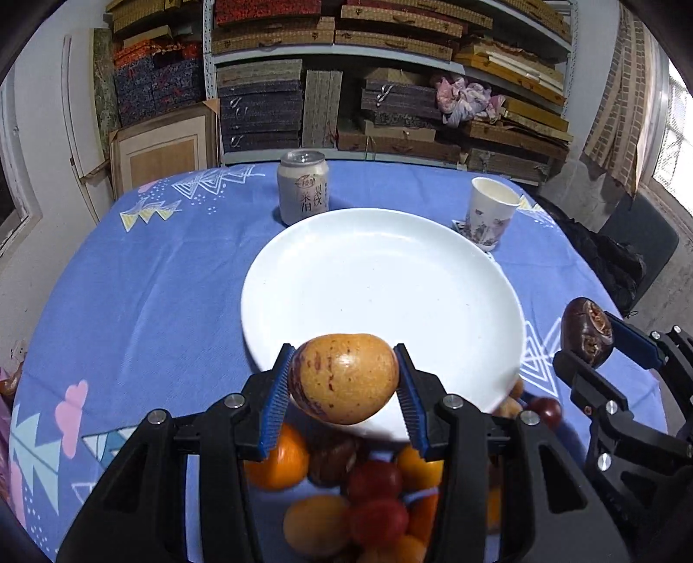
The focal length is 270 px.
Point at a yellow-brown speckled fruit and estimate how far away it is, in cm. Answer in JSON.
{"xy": [342, 378], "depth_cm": 8.8}
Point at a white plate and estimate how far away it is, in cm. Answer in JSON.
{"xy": [395, 276], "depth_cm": 27.5}
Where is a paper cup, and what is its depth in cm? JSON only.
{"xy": [494, 202], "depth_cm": 27.1}
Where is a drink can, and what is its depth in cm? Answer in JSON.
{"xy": [302, 173], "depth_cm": 28.2}
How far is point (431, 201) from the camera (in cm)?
40.7
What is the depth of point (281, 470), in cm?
12.2
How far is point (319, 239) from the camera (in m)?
0.286
